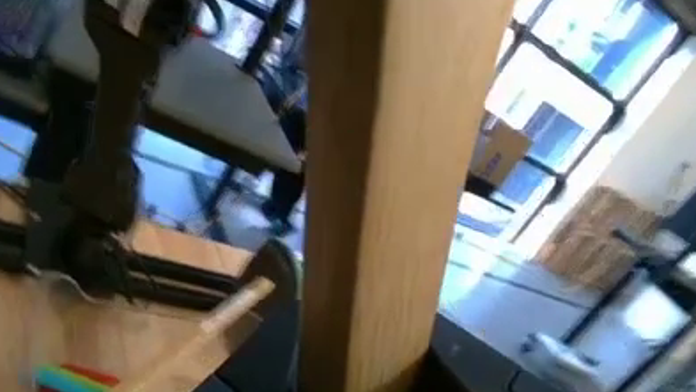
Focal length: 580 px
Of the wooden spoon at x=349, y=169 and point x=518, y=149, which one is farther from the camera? It would be point x=518, y=149.
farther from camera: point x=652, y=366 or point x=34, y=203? I think point x=652, y=366.
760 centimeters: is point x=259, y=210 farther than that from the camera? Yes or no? no
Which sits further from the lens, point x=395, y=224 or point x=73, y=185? Point x=73, y=185 is farther.
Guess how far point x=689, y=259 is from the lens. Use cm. Somewhere near 324 centimeters.
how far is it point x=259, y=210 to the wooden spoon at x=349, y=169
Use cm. It's about 311 centimeters.
